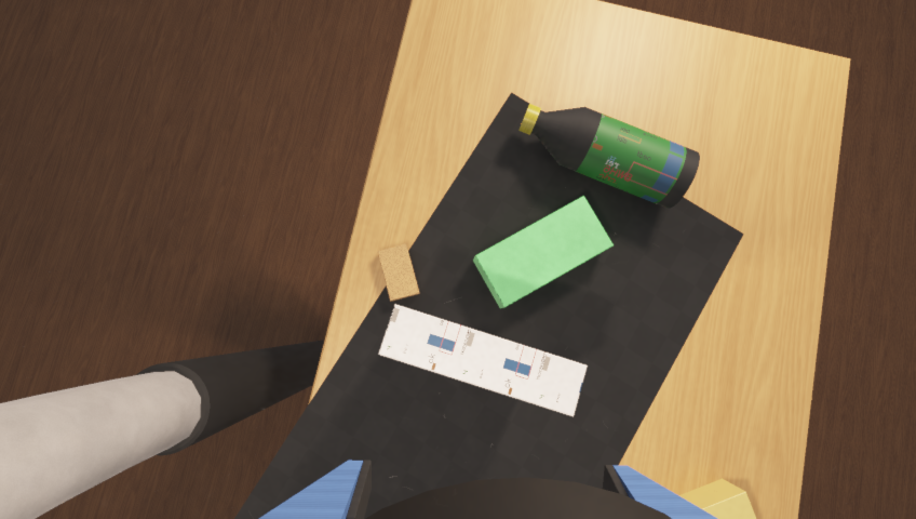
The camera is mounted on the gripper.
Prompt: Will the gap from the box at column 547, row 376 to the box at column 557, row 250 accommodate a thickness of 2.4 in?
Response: no

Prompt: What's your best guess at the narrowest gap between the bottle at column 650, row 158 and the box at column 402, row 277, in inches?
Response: 6.8

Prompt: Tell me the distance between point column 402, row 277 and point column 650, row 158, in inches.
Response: 11.1

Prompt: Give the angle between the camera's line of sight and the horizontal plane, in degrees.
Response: 82

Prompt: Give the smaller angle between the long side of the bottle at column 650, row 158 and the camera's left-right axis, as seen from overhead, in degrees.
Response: 22

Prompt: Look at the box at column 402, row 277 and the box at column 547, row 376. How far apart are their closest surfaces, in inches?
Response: 0.6

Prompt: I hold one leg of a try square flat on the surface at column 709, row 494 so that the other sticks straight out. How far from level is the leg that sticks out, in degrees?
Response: 0

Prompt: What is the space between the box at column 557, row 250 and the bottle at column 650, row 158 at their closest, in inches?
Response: 1.0

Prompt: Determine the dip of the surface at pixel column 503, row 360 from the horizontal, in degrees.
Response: 0

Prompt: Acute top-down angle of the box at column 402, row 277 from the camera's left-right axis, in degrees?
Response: 74

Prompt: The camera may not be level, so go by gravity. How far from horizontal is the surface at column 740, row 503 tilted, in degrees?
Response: 0

